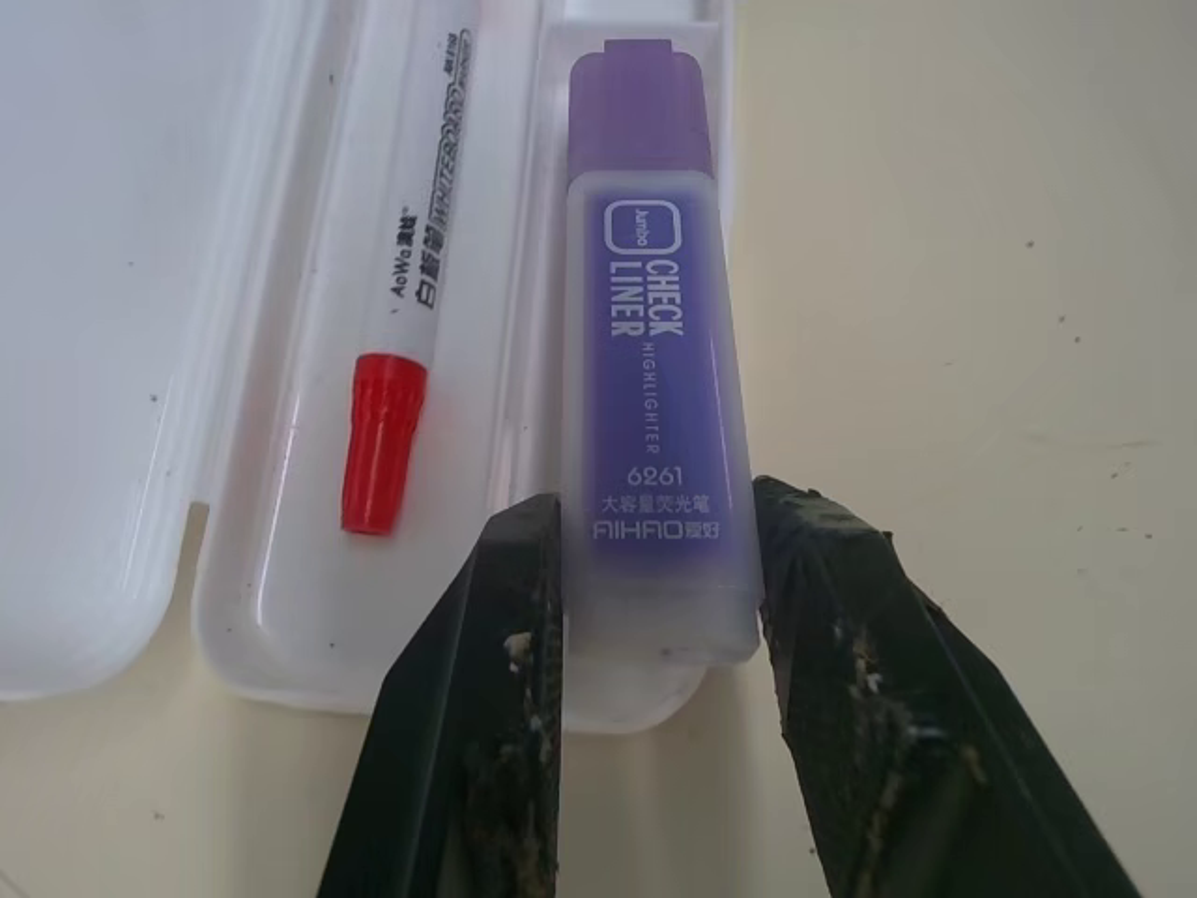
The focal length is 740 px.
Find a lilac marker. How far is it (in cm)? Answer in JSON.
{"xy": [663, 560], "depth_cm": 9.0}
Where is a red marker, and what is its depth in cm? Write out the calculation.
Pixel: (401, 335)
Endpoints: (380, 261), (441, 271)
Span in the image = √((441 − 380)² + (271 − 261)²) = 62 px
Actual span ≈ 1.2 cm
Depth = focal length × actual span / span in the image = 740 × 1.2 / 62 = 14.3 cm
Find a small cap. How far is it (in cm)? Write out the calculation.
Pixel: (388, 382)
Endpoints: (364, 534), (394, 355)
Span in the image = √((394 − 364)² + (534 − 355)²) = 181 px
Actual span ≈ 3.2 cm
Depth = focal length × actual span / span in the image = 740 × 3.2 / 181 = 13.1 cm
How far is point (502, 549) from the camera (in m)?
0.083
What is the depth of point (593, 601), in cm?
9.0
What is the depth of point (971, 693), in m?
0.064
